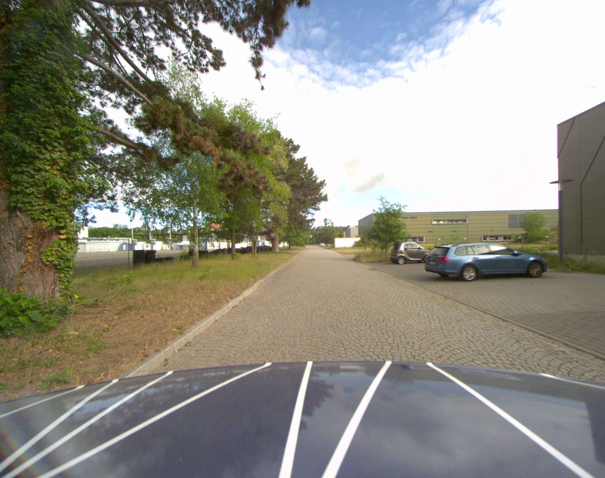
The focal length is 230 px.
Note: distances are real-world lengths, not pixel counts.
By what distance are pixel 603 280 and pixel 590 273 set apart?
1.25 meters

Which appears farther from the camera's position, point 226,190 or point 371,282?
point 371,282

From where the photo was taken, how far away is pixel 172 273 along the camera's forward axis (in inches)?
474

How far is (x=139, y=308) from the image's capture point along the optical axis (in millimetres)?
5198

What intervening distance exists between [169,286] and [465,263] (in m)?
10.8

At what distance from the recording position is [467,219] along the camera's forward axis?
228 ft

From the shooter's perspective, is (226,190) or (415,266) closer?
(226,190)

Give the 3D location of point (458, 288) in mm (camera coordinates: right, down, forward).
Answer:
(5754, 1803, 8235)

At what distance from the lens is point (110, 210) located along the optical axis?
1003cm

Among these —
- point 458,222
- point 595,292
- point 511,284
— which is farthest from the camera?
point 458,222

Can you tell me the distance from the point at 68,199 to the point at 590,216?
2588cm

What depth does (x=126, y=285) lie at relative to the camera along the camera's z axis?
306 inches

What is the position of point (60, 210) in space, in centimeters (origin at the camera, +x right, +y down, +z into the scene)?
(-379, -45, 384)

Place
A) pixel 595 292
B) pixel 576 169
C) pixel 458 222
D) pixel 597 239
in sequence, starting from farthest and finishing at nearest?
pixel 458 222 → pixel 576 169 → pixel 597 239 → pixel 595 292

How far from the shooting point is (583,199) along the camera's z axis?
51.0ft

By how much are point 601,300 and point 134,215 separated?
17.0 meters

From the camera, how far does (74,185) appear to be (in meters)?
4.02

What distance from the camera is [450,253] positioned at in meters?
8.91

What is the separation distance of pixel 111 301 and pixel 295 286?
5599mm

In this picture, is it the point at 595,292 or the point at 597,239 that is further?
the point at 597,239

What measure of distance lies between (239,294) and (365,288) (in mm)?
4472

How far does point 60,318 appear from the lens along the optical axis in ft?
11.4

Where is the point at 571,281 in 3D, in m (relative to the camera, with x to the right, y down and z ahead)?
(10.04, 1.57, 8.23)
